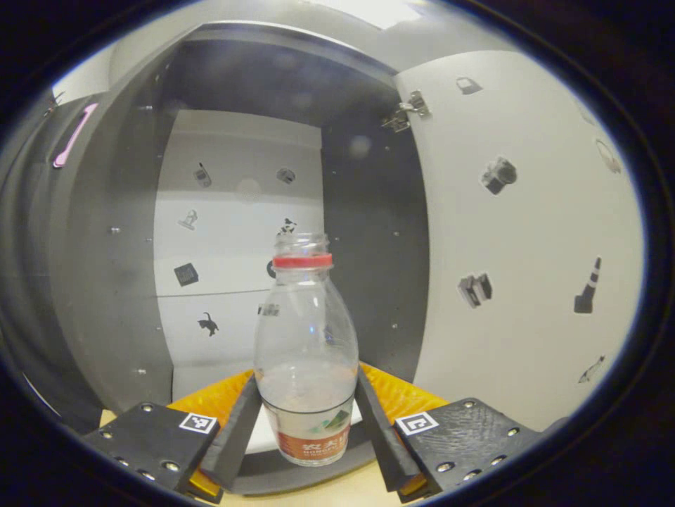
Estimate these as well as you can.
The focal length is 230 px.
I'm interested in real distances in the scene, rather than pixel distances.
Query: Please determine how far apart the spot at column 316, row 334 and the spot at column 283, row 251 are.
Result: 49 millimeters
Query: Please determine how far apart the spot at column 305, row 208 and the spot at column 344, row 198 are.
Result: 95 millimeters
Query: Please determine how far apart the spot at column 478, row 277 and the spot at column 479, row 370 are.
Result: 135 millimeters
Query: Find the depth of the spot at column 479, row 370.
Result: 205 millimeters
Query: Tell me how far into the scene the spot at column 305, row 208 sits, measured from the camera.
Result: 489 millimeters
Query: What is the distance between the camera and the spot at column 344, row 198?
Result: 451 millimeters
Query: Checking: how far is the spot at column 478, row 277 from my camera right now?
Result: 229 millimeters
